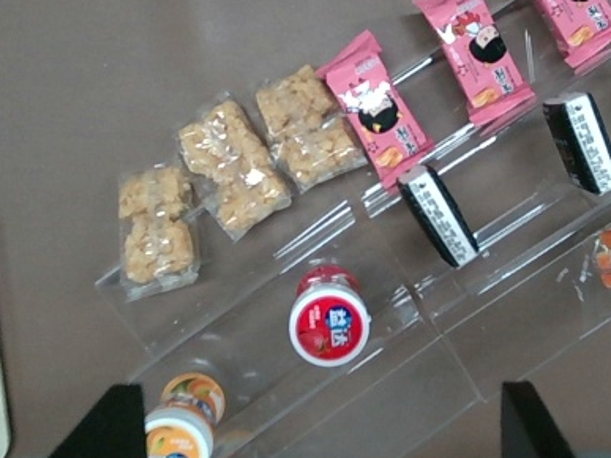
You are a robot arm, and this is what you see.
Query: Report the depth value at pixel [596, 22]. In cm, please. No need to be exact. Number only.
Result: 48
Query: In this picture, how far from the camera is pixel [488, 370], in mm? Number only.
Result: 593
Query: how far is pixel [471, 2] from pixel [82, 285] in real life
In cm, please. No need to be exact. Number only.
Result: 44
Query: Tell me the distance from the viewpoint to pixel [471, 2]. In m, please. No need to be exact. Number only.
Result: 0.48
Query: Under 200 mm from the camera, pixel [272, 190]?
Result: No
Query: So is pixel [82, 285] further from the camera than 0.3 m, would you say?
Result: Yes
